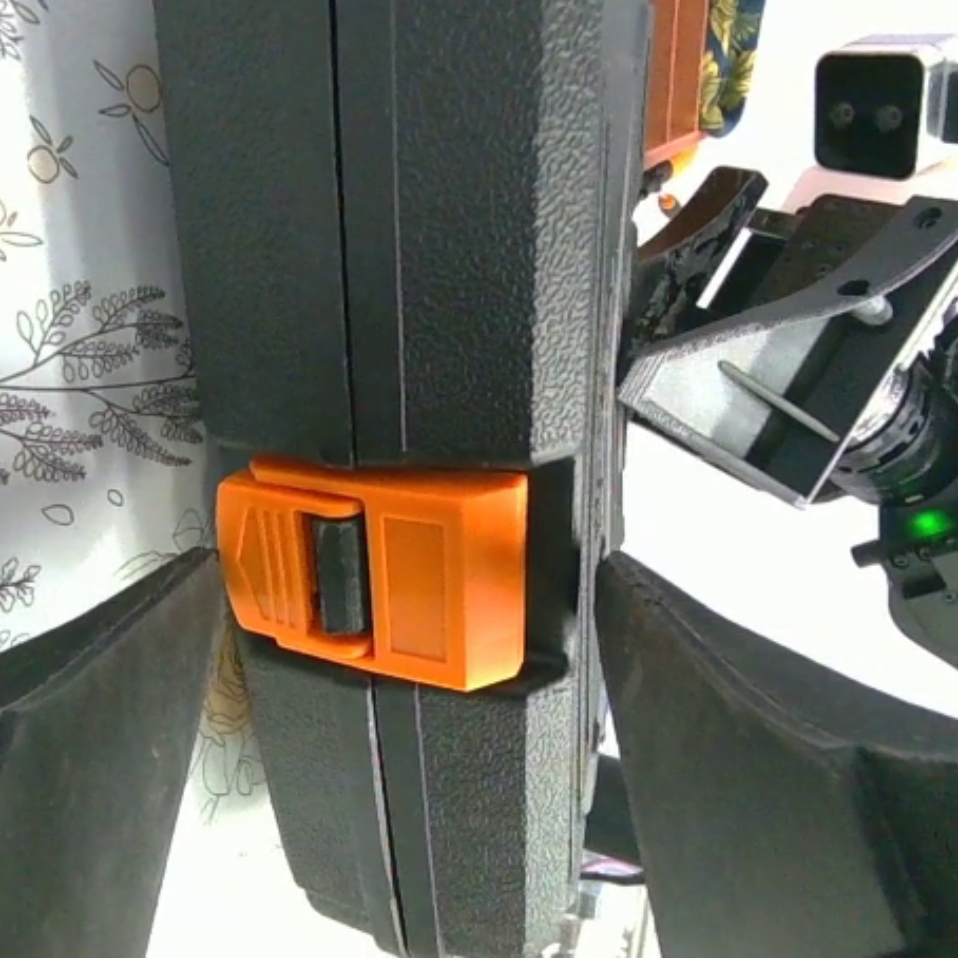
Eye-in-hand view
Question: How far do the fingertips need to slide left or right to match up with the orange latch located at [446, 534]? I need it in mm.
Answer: Right: 7 millimeters

